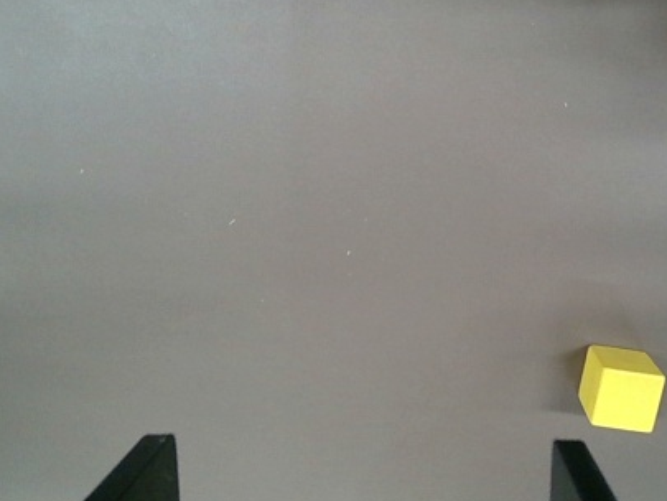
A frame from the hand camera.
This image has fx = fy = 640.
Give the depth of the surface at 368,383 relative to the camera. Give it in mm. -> 558
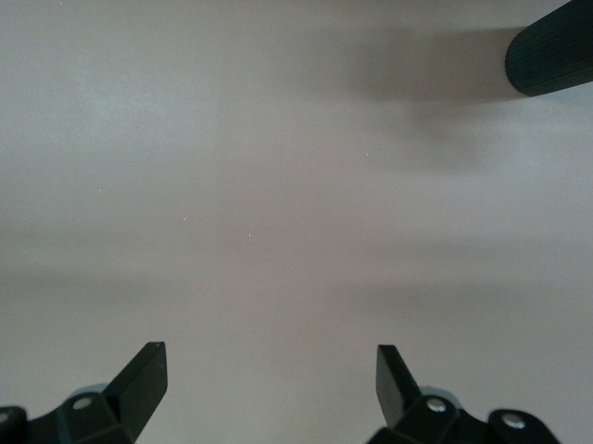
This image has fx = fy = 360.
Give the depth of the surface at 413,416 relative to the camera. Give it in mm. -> 101
